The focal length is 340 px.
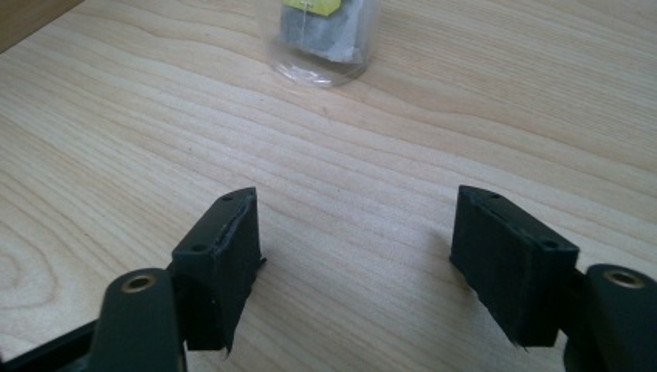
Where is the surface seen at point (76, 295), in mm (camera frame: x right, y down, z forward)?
(-75, 33, 100)

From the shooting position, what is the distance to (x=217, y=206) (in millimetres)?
80

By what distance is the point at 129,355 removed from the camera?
4.4 cm

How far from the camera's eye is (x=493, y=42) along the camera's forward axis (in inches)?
6.27

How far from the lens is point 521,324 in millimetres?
67

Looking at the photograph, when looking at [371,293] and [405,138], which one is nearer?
[371,293]

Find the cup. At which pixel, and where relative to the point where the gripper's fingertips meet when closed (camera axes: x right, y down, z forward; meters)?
(324,37), offset (-0.010, -0.067, 0.025)

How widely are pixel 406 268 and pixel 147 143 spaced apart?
106 mm

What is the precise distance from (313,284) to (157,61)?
0.411 feet

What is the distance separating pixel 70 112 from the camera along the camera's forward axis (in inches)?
5.40

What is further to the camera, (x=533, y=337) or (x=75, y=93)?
(x=75, y=93)

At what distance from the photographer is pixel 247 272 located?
8.0cm

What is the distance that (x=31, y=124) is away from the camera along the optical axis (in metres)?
0.134

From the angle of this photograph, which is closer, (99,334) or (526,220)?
(99,334)

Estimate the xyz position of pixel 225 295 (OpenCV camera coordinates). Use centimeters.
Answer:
(-2.0, 2.1, 6.5)

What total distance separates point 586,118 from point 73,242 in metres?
0.194

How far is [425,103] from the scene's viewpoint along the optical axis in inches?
5.49

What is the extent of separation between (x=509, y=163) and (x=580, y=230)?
0.031 m
